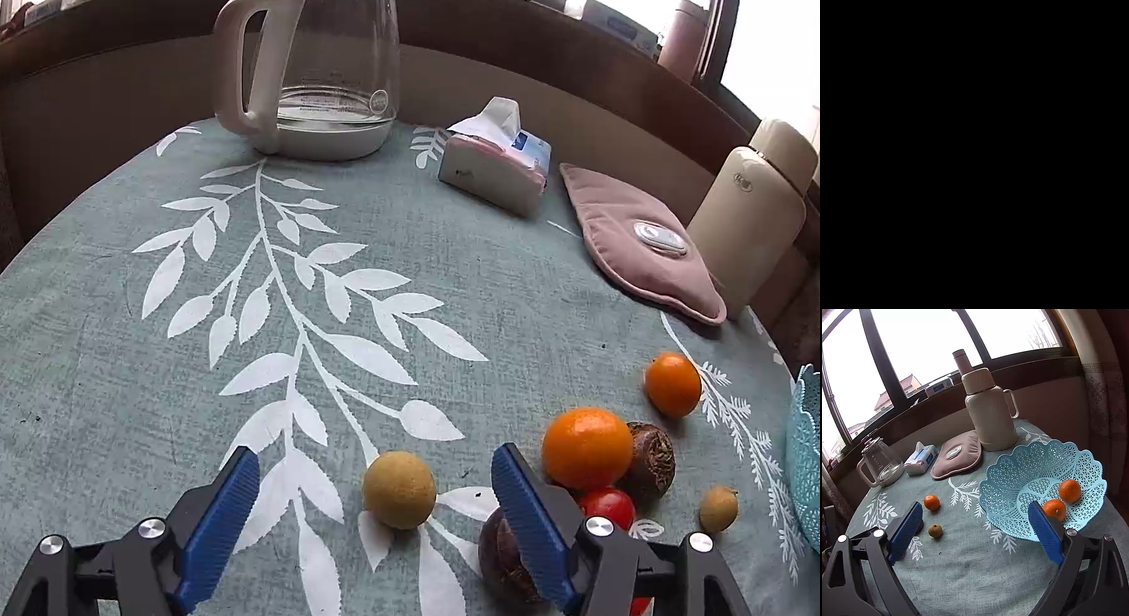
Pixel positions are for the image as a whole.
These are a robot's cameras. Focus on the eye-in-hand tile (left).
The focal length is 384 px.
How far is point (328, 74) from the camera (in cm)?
27.9
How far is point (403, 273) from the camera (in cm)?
22.3
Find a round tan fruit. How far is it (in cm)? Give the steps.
Pixel: (399, 488)
Edges: (361, 486), (436, 493)
Apparent size = √((436 − 361)² + (493 − 486)²) = 75 px
Real size ≈ 2.6 cm
Distance from the camera = focal length × real size ÷ apparent size = 384 × 2.6 ÷ 75 = 13.3 cm
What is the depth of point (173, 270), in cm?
18.9
